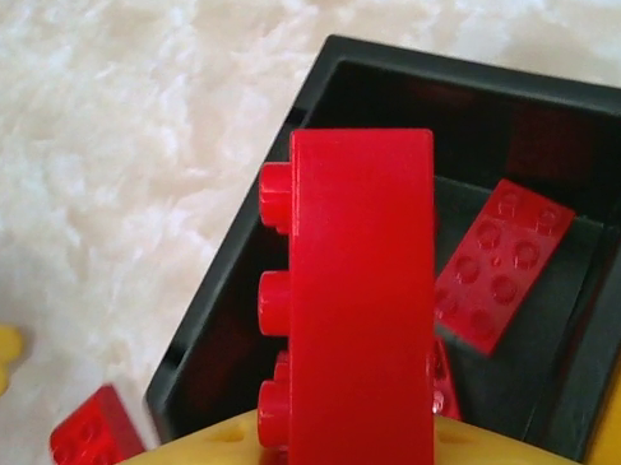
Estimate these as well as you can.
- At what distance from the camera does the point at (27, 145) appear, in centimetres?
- Somewhere near 34.7 cm.
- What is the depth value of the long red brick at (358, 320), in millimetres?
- Looks like 63 mm.
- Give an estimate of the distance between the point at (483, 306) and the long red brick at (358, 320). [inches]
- Roughly 5.3 in in a straight line.
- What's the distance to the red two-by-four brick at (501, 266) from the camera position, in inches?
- About 7.4 in.
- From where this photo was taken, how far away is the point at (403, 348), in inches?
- Roughly 2.4 in from the viewpoint.
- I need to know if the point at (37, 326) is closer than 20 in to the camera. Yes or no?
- Yes.
